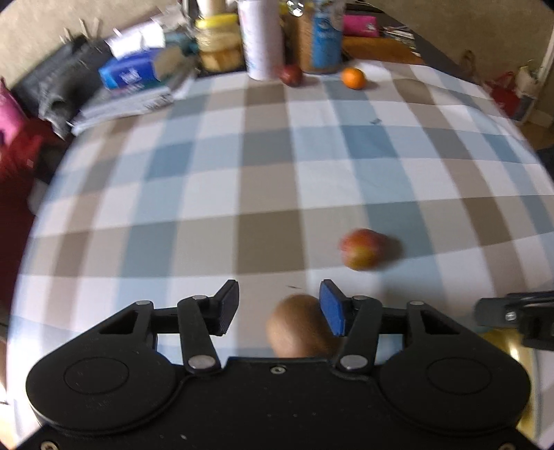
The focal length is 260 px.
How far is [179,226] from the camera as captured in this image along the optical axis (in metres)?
0.26

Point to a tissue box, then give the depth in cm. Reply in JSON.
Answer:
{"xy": [132, 73], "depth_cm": 39.6}

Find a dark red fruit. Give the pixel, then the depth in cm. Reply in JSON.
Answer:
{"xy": [291, 74], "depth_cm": 36.1}

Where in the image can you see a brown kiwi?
(298, 325)

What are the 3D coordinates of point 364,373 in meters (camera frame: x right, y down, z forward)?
(0.022, 0.038, 0.056)

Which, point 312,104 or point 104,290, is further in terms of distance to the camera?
point 312,104

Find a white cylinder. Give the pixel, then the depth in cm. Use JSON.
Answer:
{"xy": [260, 38], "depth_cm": 33.3}

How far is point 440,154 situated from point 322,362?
1.094 feet

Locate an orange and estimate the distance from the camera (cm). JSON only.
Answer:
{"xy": [353, 78], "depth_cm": 35.3}

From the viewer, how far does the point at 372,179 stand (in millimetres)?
272

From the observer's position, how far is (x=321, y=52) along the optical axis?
35.9cm

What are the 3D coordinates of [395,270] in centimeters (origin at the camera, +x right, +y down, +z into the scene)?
(10.7, 4.1, 21.7)

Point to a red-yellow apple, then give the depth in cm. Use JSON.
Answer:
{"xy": [362, 248], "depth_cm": 19.8}

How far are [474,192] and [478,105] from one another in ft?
0.89

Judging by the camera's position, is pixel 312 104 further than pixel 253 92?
No

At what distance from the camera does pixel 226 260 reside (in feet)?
0.78

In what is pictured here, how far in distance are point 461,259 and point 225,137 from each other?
1.050ft

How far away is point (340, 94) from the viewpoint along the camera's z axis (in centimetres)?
36.5

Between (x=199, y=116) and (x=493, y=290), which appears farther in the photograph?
(x=199, y=116)

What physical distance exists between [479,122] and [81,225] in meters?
0.65

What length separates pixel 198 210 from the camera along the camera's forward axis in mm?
268

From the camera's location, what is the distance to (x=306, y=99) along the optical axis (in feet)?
1.18

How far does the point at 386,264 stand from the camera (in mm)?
222
